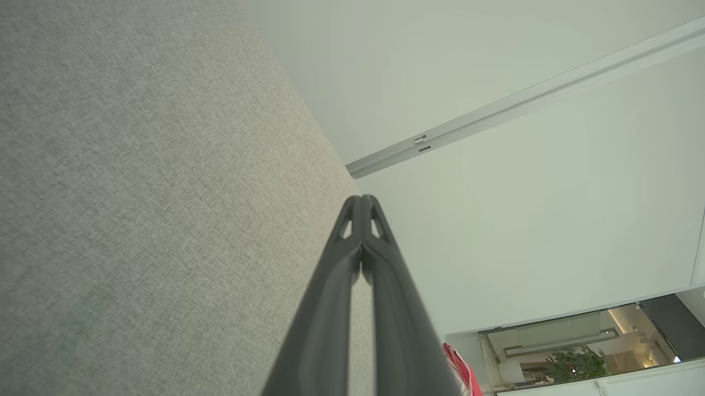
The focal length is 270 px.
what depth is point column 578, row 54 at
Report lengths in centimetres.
~60.2cm.
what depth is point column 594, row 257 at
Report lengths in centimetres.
~92.3cm.
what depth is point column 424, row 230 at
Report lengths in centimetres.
~94.8cm.
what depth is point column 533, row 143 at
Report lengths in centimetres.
~73.9cm.
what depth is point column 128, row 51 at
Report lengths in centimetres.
~18.4cm.
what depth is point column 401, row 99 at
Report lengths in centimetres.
~70.4cm.
